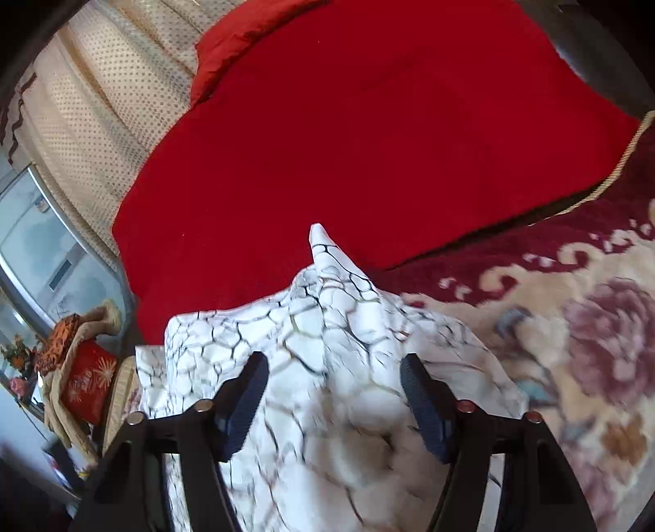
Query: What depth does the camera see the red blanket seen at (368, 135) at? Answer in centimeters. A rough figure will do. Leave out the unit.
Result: 32
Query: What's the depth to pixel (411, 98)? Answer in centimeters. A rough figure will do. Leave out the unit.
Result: 28
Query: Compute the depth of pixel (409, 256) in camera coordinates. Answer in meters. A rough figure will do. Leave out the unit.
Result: 0.34
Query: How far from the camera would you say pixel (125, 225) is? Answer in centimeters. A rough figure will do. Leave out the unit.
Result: 62
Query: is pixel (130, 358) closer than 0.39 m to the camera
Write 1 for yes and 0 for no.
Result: 0
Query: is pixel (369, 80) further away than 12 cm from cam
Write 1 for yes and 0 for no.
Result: 1
